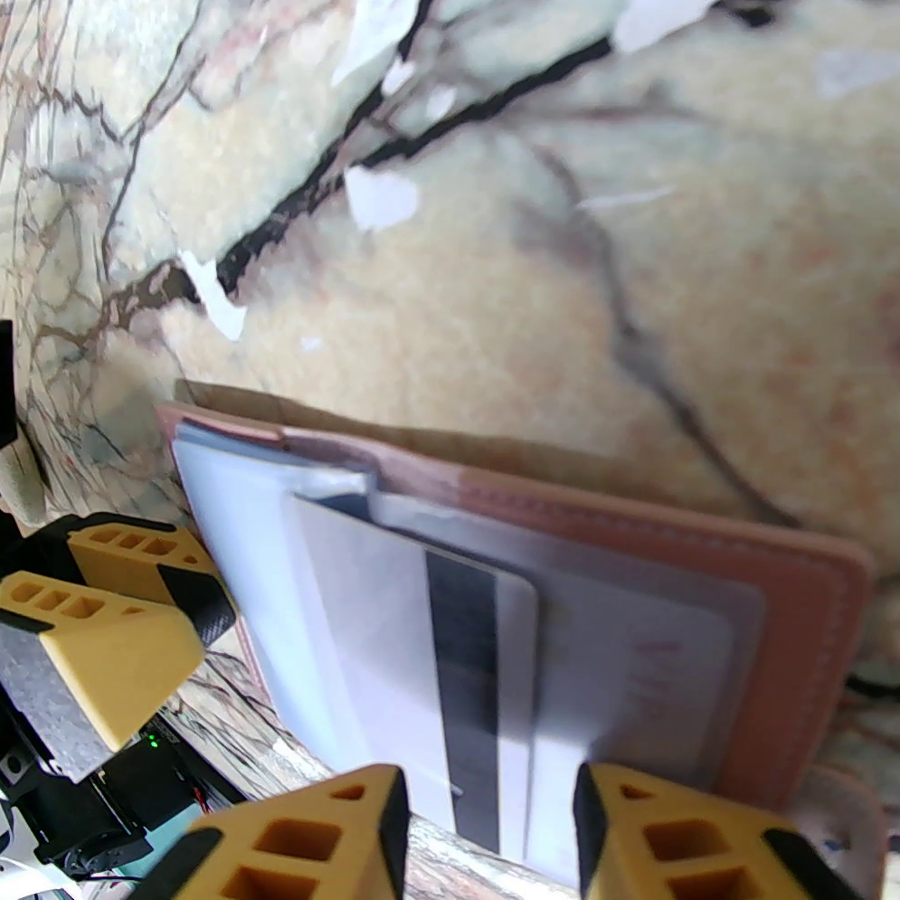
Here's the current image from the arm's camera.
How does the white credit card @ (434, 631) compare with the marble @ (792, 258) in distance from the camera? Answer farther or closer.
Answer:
Farther
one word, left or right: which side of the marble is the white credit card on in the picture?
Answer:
Left
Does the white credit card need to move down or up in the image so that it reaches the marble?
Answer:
Up
